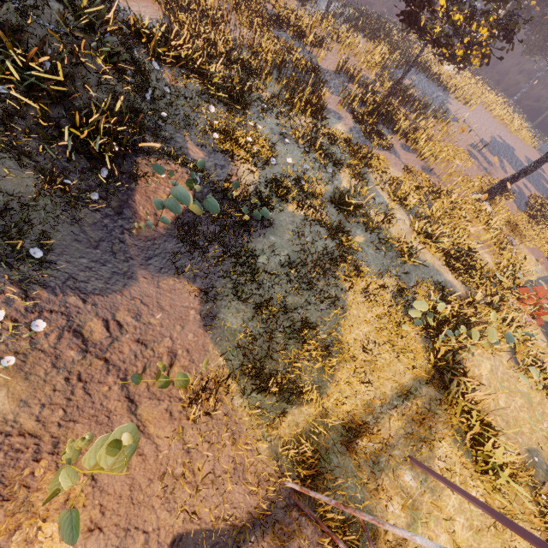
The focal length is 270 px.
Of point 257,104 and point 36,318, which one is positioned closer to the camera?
point 36,318

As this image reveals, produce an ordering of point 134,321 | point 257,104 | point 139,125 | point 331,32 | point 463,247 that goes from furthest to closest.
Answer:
point 331,32 → point 463,247 → point 257,104 → point 139,125 → point 134,321

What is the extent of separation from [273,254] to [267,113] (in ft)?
30.3

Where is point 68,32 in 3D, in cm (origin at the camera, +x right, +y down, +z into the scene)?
(-495, -581, 658)

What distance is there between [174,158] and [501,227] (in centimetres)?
2097

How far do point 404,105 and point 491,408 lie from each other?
25.5 metres

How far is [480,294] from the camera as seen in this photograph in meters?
12.1

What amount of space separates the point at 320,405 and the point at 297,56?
77.7 ft

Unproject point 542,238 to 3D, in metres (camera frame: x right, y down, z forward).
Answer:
(20.85, -2.76, 21.28)

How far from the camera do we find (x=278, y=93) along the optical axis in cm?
1614

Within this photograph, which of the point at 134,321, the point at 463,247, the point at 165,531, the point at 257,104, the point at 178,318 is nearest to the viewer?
the point at 165,531

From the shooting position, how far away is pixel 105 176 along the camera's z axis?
7.32m

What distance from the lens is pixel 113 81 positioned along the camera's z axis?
803 cm

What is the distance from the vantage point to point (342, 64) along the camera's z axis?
21812 millimetres

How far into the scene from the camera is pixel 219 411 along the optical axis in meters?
5.71

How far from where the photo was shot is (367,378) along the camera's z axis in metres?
8.33

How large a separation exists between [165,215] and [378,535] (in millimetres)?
9831

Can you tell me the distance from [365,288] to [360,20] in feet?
125

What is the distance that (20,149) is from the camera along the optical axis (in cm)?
613

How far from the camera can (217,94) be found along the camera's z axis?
40.7ft

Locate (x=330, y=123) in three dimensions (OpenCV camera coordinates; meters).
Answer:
(3.54, -9.49, 17.30)

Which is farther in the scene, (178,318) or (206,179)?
(206,179)
